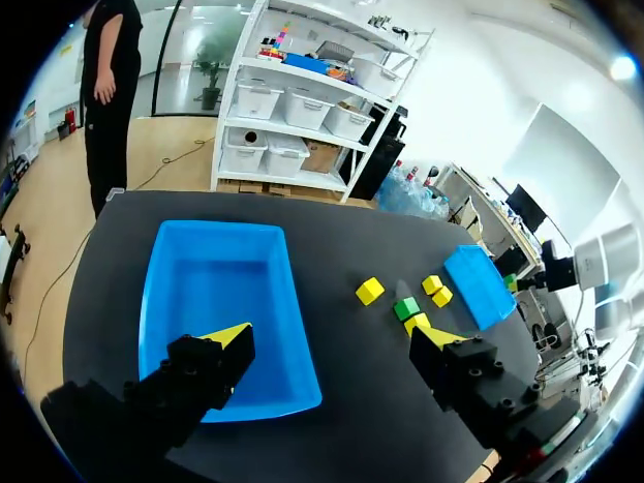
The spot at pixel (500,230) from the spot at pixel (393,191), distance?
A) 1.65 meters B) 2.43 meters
A
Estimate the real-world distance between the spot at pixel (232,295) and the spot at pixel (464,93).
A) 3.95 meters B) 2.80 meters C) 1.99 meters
B
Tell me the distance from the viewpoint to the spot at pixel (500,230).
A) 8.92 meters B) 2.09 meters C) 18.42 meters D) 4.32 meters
B
